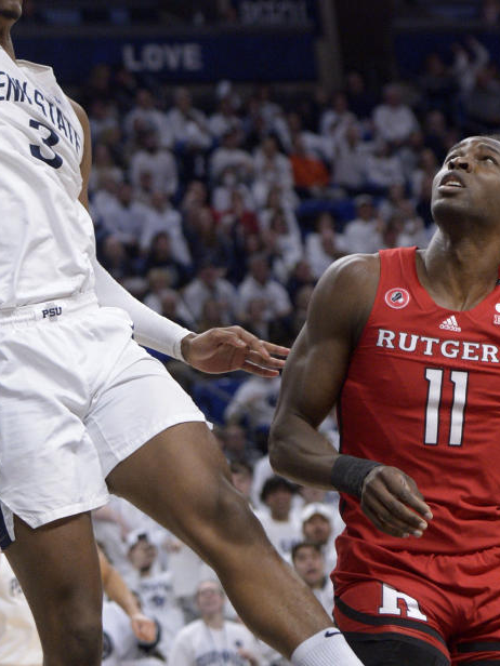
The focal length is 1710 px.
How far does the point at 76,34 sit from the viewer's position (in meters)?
19.4

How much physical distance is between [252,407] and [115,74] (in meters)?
6.28

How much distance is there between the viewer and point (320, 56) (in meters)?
21.2

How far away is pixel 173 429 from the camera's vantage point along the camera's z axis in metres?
3.67

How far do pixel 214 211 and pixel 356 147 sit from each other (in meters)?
2.71

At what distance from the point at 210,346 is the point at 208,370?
0.07 metres

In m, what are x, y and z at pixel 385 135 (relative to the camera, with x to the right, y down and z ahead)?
(1.49, -2.16, 18.67)

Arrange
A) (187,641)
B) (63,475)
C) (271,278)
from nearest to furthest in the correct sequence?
(63,475), (187,641), (271,278)

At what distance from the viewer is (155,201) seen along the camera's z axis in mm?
15569

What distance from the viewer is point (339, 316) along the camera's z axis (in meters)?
4.03

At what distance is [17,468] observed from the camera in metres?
3.60

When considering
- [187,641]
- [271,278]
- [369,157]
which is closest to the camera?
[187,641]

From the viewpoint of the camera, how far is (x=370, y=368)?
13.2 feet

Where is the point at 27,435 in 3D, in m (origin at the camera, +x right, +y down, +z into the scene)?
(-0.47, 0.21, 3.61)

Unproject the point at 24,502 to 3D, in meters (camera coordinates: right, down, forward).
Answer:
(-0.47, 0.35, 3.60)

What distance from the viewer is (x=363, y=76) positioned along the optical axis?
21067 mm

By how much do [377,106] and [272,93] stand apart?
5.48 feet

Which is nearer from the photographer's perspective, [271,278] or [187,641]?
[187,641]

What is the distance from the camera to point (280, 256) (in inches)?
609

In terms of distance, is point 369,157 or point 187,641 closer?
point 187,641

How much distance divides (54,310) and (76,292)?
0.29ft

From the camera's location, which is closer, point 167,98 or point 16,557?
point 16,557

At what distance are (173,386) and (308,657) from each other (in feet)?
2.16
